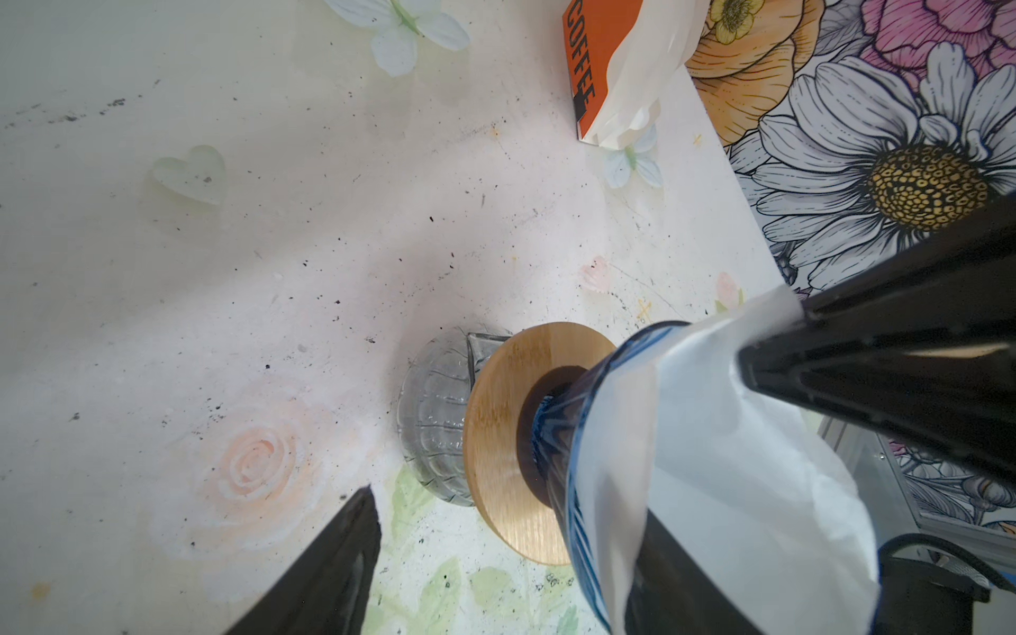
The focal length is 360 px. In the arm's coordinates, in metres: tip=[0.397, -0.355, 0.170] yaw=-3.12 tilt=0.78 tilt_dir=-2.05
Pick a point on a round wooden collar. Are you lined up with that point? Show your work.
Round wooden collar: at (548, 349)
Spot straight below the gripper: (390, 436)
Error right in the image: about 0.051 m
Error up in the image: about 0.045 m
Image right, in the arm's axes = (cos(yaw), sin(yaw)) = (cos(-3.12), sin(-3.12)) = (-1.000, -0.022)
Image up, in the arm's axes = (-sin(yaw), cos(yaw)) = (0.022, -1.000)
Move = error right * image right + error up * image up = 0.051 * (-1.000, -0.022) + 0.045 * (0.022, -1.000) = (-0.050, -0.046) m
New position = tip + move = (0.397, -0.355) + (-0.050, -0.046) = (0.347, -0.401) m
Distance to move = sqrt((-0.050)^2 + (-0.046)^2) = 0.068 m
Lined up (within 0.02 m)? 0.068 >= 0.02, so no
